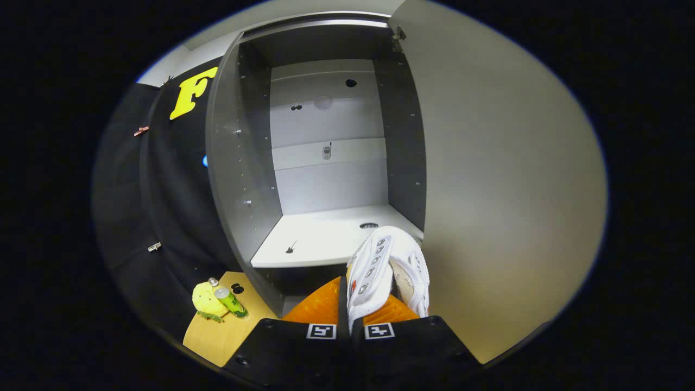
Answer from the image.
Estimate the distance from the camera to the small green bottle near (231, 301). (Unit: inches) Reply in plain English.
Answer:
I'd say 13.5 in.
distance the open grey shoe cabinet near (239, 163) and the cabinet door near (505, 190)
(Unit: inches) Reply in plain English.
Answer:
I get 15.9 in.
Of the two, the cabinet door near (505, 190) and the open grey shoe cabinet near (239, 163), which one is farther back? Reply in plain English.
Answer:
Looks like the open grey shoe cabinet.
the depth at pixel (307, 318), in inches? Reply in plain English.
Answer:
Close to 3.0 in.
